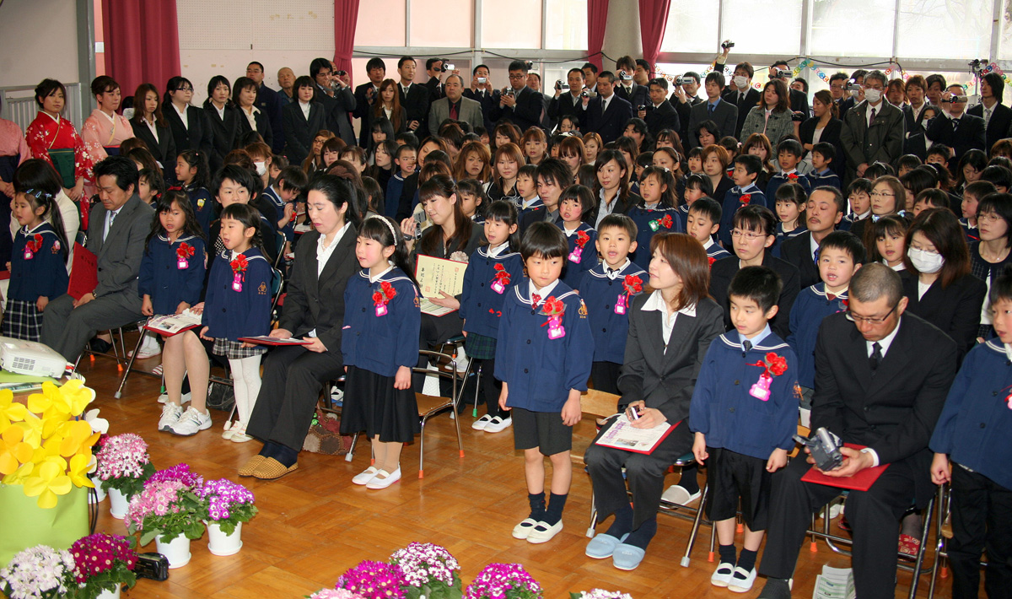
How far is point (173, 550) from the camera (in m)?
3.080
